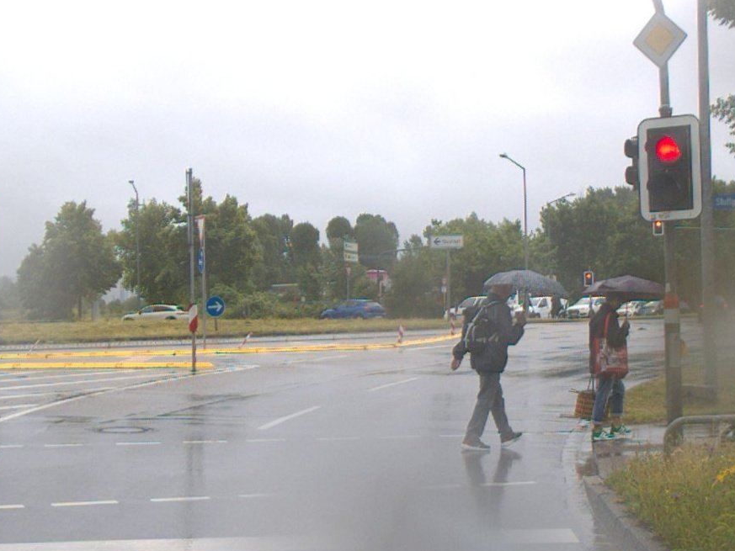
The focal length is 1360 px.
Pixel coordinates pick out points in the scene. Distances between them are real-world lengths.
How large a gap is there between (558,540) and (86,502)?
142 inches

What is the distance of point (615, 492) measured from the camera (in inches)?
383

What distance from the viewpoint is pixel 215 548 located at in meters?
8.31

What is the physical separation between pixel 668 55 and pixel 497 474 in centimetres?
445

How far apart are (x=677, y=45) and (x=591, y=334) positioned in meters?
3.08

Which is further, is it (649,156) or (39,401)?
(39,401)

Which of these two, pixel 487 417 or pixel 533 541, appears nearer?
pixel 533 541

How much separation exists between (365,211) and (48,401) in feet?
107

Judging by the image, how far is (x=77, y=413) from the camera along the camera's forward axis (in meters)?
17.9

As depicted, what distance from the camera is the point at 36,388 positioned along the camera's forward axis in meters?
22.0

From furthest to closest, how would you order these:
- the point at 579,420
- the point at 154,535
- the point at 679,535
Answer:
the point at 579,420, the point at 154,535, the point at 679,535

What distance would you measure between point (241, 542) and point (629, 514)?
2.53 metres

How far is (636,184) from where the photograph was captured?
1408cm

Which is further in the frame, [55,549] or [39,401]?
[39,401]

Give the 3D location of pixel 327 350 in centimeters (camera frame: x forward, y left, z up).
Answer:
(3391, 100, -179)

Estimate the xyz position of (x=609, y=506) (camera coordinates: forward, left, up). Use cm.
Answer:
(946, -169, -155)

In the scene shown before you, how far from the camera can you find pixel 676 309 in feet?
45.3

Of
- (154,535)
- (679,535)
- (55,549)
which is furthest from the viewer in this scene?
(154,535)

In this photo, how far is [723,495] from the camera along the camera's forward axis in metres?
7.27

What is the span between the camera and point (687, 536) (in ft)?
24.1

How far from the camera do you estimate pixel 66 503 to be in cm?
1019

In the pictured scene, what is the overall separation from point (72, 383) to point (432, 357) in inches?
851

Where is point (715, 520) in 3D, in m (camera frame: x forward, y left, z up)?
(7.08, -1.82, -1.22)
